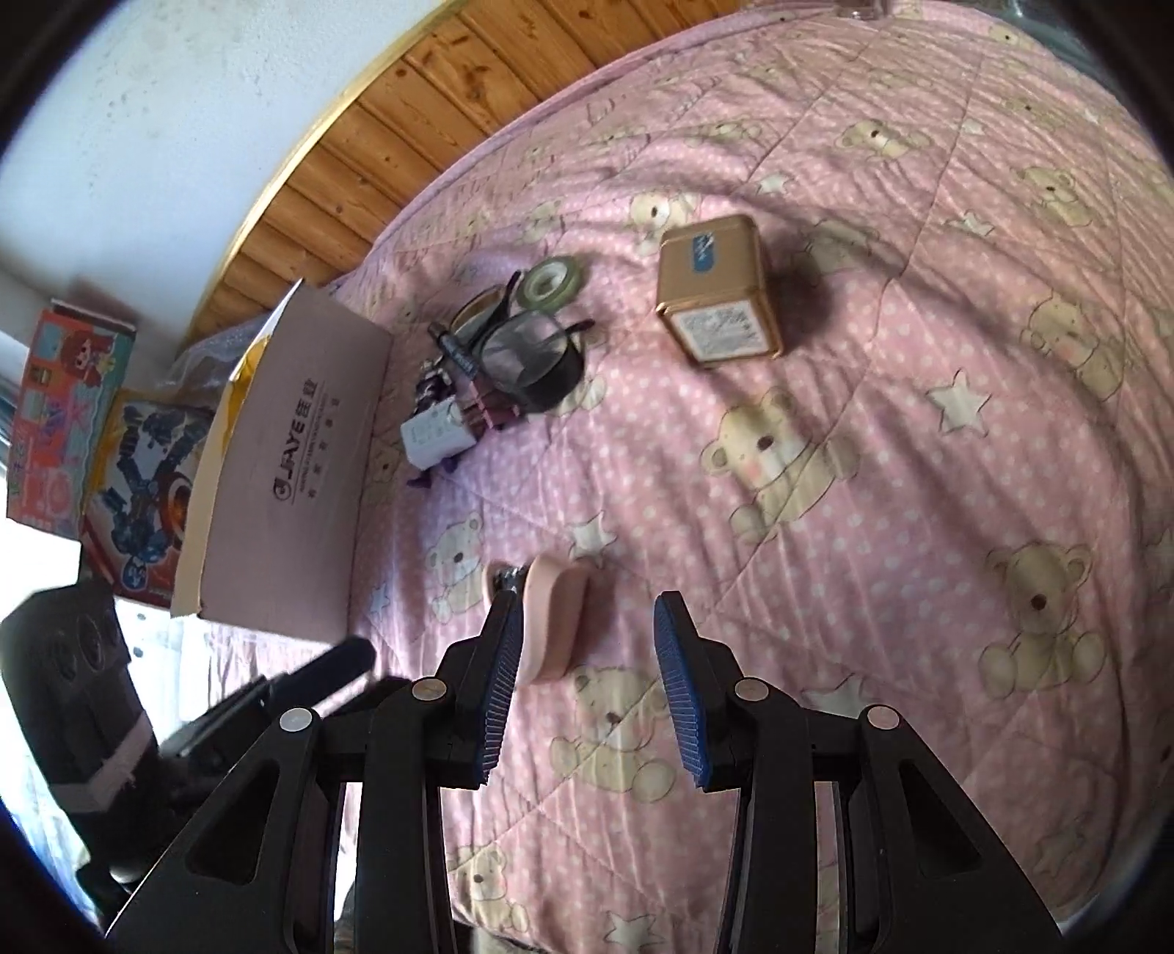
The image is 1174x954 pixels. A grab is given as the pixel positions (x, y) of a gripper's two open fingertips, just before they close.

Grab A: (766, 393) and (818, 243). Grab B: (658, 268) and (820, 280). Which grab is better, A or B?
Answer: B

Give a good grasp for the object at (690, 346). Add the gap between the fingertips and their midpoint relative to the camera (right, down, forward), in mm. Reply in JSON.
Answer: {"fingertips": [[707, 368], [762, 240]], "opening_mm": 81, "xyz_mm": [72, -86, 187]}

